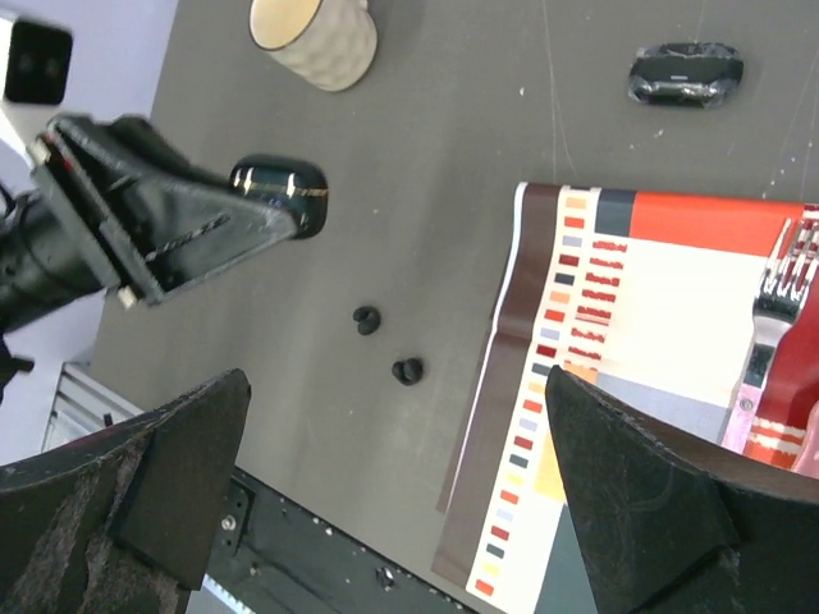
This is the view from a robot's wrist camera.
Query: what sideways move puts the gripper in line with the fork at 783,287 (cm)? Use a full sentence.
Result: The left/right displacement of the fork at 783,287 relative to the tool tip is 23.0 cm to the right.
Query: what sideways move puts the gripper in line with the cream mug (cm)? Use a full sentence.
Result: The left/right displacement of the cream mug relative to the tool tip is 6.7 cm to the left.
Query: Robot self-check: advance 7 cm in gripper direction; still short of the fork at 783,287? Write 1 for yes and 0 for no.
Result: 1
